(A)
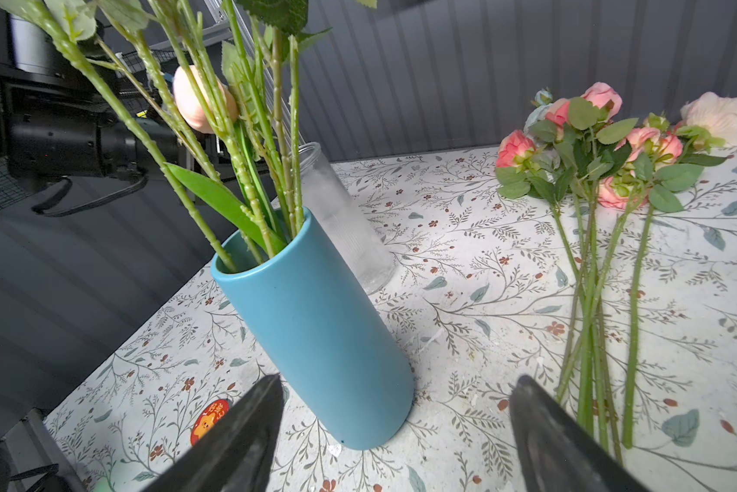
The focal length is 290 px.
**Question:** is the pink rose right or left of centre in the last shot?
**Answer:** right

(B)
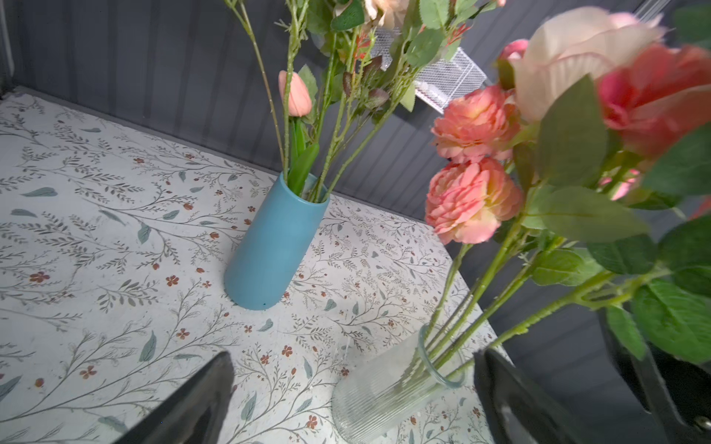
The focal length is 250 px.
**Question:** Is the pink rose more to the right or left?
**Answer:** right

